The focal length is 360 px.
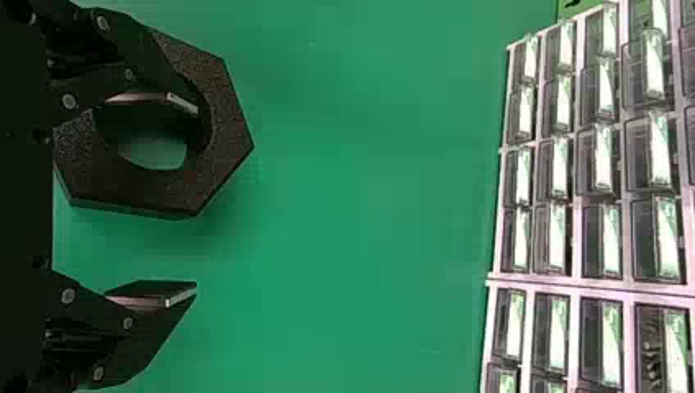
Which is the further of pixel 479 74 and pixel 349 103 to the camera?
pixel 479 74

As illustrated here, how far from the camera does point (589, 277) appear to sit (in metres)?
0.33

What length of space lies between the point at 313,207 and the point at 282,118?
7.1 centimetres

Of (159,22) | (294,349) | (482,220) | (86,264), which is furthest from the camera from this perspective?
(482,220)

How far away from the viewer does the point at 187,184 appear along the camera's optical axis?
0.624ft

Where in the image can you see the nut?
[227,123]

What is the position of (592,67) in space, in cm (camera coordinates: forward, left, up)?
(38.7, -26.9, 14.6)

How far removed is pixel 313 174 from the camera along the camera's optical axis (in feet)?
0.92

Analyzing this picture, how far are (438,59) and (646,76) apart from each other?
192 mm

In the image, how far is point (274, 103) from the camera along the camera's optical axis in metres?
0.26

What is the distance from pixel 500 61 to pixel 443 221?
260 mm

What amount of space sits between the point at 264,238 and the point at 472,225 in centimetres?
25.6

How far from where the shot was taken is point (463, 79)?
41.9 centimetres

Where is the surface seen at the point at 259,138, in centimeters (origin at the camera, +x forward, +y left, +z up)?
(25.2, 6.4, 4.4)

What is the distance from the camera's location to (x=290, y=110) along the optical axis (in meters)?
0.27

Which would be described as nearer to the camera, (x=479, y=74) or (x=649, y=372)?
(x=649, y=372)

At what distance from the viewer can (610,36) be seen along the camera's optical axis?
1.253 feet

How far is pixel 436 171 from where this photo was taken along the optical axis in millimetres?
375
